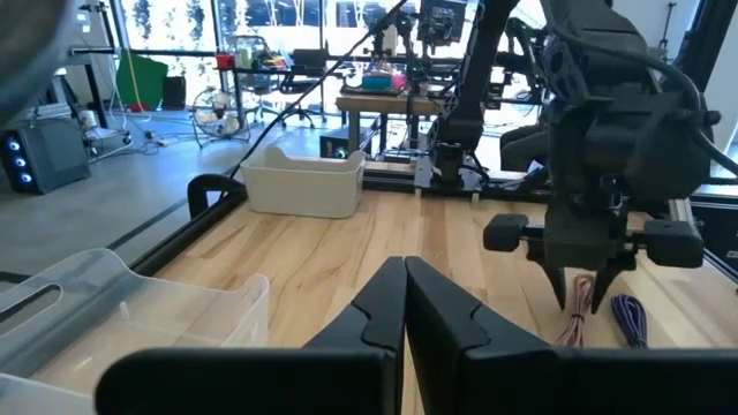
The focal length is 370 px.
Question: How far back from the lens is the point at column 718, row 336? (in m) Digits only.
Answer: 0.387

Question: Tell me the distance between the camera and the point at column 58, row 151. (in m) Digits only.
Answer: 2.754

Question: depth of the point at column 201, row 390
(in m) Digits only.
Answer: 0.036

